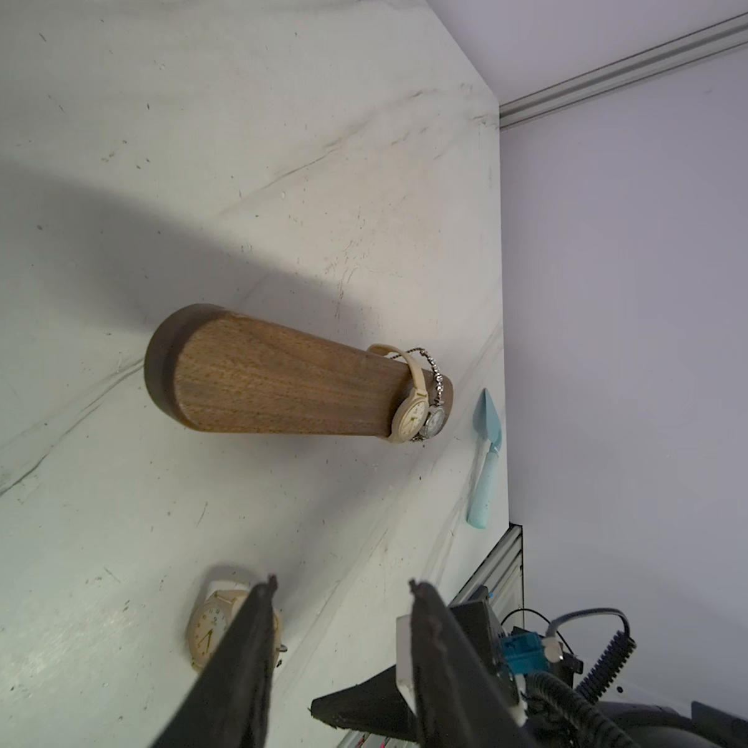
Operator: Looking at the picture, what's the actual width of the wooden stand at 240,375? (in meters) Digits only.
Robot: 0.047
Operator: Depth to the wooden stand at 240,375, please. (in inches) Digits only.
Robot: 7.0
